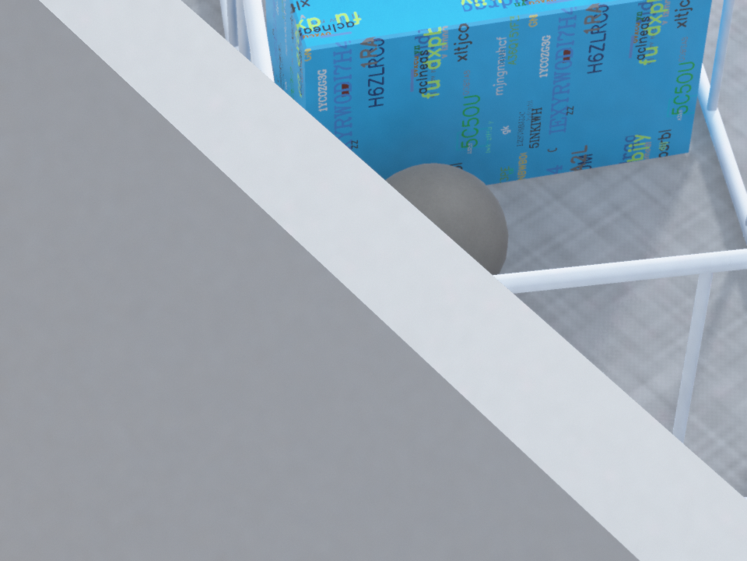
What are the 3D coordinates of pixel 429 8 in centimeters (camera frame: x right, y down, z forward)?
(1.6, -7.6, 64.1)

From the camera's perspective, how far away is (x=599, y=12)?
645 mm

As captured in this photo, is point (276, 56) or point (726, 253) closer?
point (726, 253)

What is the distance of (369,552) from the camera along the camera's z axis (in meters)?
0.42

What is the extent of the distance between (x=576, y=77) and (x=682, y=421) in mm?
131

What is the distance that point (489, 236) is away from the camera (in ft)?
2.07

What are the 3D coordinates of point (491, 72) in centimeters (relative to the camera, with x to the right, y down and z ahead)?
(3.4, -6.0, 65.3)

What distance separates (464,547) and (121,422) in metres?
0.14

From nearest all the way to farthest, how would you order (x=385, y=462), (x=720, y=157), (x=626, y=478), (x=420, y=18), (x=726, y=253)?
(x=626, y=478) → (x=385, y=462) → (x=726, y=253) → (x=420, y=18) → (x=720, y=157)

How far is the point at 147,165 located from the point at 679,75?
294mm

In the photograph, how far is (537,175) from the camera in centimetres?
69.0

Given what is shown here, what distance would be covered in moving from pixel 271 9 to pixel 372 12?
0.189 ft

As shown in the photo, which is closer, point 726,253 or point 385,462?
point 385,462

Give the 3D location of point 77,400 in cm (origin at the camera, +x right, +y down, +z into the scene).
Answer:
(-6.7, 2.7, 51.4)

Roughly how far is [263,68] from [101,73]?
0.16m

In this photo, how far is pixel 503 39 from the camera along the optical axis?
25.36 inches

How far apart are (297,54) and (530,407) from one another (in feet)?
1.01

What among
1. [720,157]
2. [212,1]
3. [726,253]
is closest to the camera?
[726,253]

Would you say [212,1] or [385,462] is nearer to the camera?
[385,462]

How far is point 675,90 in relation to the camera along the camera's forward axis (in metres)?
0.68

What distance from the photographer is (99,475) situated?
529 millimetres

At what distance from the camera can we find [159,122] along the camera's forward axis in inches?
15.62

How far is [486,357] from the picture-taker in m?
0.36
